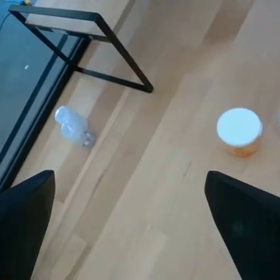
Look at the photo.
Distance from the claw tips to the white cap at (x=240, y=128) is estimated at 22.5cm.
